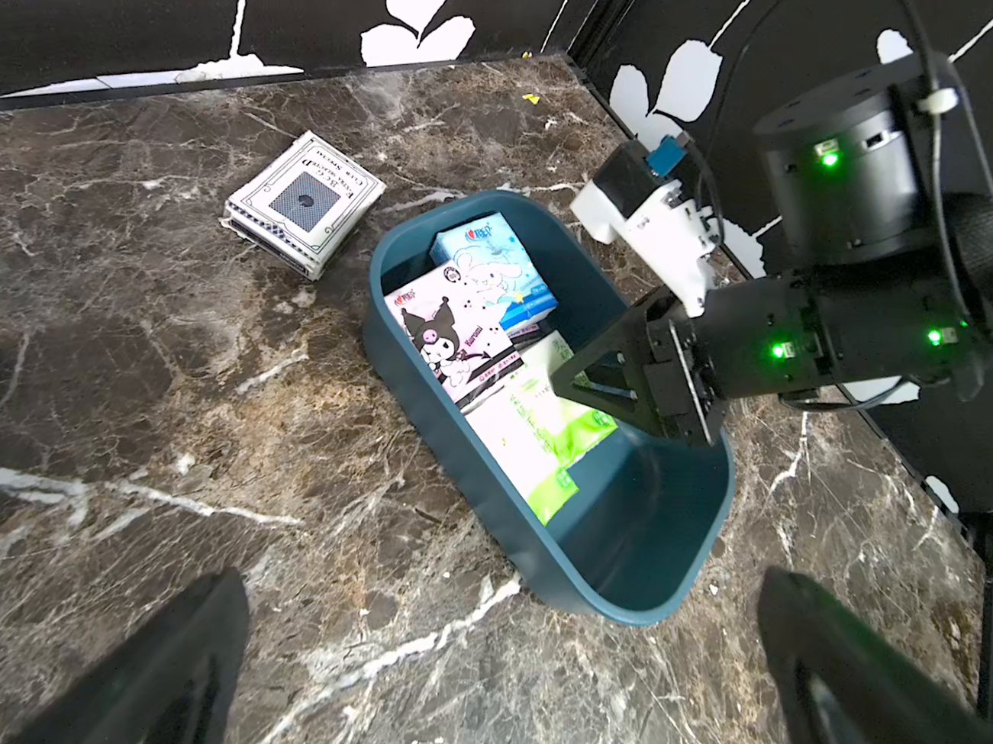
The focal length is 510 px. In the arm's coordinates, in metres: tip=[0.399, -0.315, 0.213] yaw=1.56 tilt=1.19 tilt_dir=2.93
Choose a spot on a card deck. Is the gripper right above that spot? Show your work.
Card deck: at (304, 202)
Where the gripper would land: (320, 680)
Offset right in the picture ≈ -0.069 m
Offset up in the picture ≈ 0.238 m
Picture right, in the arm's axes = (cos(yaw), sin(yaw)) = (cos(1.56), sin(1.56)) = (0.011, 1.000)
Picture up, in the arm's axes = (-sin(yaw), cos(yaw)) = (-1.000, 0.011)
Move = offset right × picture right + offset up × picture up = -0.069 × (0.011, 1.000) + 0.238 × (-1.000, 0.011) = (-0.239, -0.066) m
New position = tip + move = (0.399, -0.315) + (-0.239, -0.066) = (0.160, -0.381) m
Length of the move = √((-0.239)² + (-0.066)²) = 0.248 m
Lined up (within 0.02 m)? 0.248 ≥ 0.02, so no
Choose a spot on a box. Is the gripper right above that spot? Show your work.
Box: at (624, 575)
Where the gripper would land: (320, 680)
Offset right in the picture ≈ 0.164 m
Offset up in the picture ≈ 0.053 m
Picture right, in the arm's axes = (cos(yaw), sin(yaw)) = (cos(1.56), sin(1.56)) = (0.011, 1.000)
Picture up, in the arm's axes = (-sin(yaw), cos(yaw)) = (-1.000, 0.011)
Move = offset right × picture right + offset up × picture up = 0.164 × (0.011, 1.000) + 0.053 × (-1.000, 0.011) = (-0.051, 0.165) m
New position = tip + move = (0.399, -0.315) + (-0.051, 0.165) = (0.348, -0.150) m
Length of the move = √((-0.051)² + 0.165²) = 0.173 m
Lined up (within 0.02 m)? 0.173 ≥ 0.02, so no
